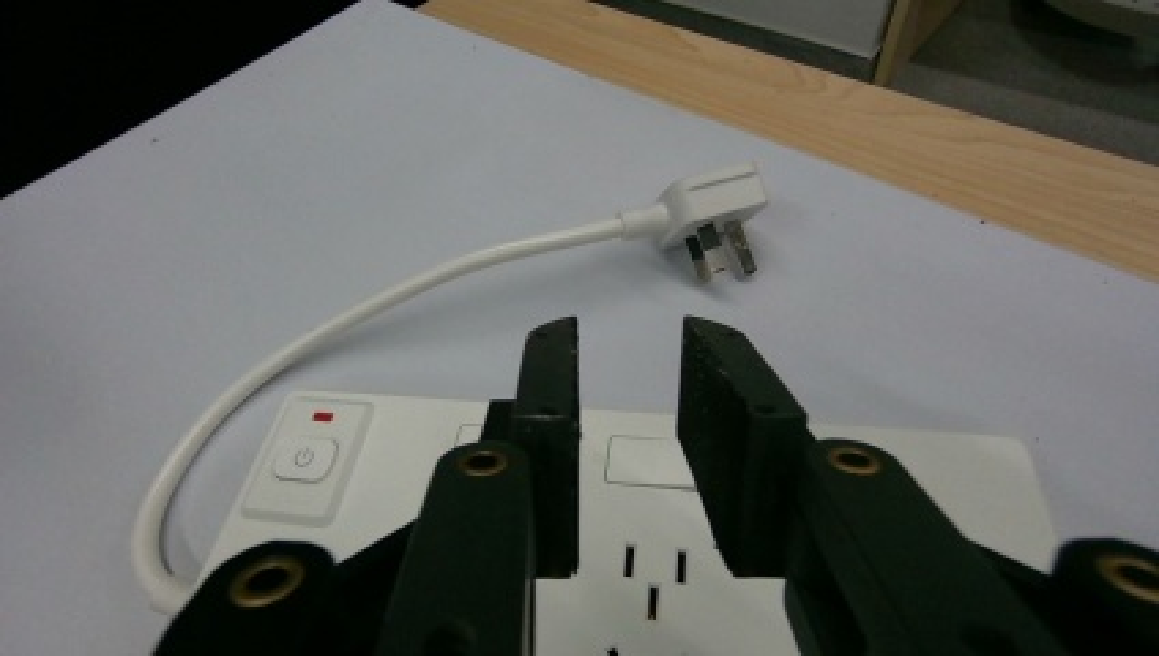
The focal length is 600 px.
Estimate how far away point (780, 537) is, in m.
0.077
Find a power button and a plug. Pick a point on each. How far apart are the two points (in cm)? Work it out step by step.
Power button: pixel (307, 457), depth ≈ 17.2 cm
Plug: pixel (709, 200), depth ≈ 20.6 cm
Gap in the image plane ≈ 14.8 cm
Depth gap = 20.6 − 17.2 = 3.4 cm
Total distance = √(gap in the image plane² + depth gap²) = √(14.8² + 3.4²) = 15.2 cm
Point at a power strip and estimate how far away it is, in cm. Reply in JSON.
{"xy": [654, 599], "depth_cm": 14.0}
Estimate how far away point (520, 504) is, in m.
0.064
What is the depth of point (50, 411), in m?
0.229
